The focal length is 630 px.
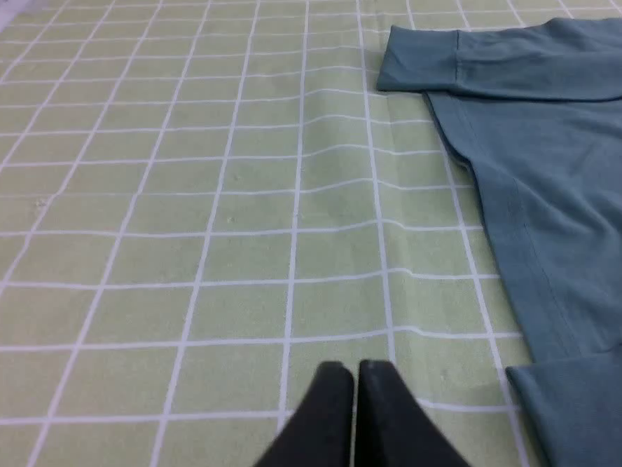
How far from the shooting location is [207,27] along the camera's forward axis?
57.9 cm

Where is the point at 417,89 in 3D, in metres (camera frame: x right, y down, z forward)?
(0.078, -0.106, 0.466)

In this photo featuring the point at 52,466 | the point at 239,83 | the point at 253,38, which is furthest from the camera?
the point at 253,38

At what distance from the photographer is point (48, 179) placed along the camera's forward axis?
0.402 metres

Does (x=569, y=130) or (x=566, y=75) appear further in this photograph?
(x=566, y=75)

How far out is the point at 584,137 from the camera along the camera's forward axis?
40.7 centimetres

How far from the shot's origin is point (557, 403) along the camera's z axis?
249 mm

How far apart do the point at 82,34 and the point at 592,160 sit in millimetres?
442

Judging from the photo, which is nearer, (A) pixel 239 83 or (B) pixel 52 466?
(B) pixel 52 466

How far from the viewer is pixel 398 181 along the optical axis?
0.383 m

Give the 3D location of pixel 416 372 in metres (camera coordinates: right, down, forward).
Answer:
(0.046, 0.060, 0.271)

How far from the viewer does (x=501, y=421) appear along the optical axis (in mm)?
251

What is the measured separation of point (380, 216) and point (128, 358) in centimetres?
15.2

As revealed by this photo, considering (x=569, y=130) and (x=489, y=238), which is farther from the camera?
(x=569, y=130)

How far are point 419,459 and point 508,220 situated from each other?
0.286 meters

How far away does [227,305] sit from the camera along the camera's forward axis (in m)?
0.311

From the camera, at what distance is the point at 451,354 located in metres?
0.278

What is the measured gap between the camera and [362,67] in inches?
19.82

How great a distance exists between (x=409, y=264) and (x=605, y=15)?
14.74 inches

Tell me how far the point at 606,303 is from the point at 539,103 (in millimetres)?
194

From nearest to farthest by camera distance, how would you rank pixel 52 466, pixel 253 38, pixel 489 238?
1. pixel 52 466
2. pixel 489 238
3. pixel 253 38

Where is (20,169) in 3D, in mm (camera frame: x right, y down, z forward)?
(-183, -40, 412)

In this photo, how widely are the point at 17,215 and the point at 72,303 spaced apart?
89 mm
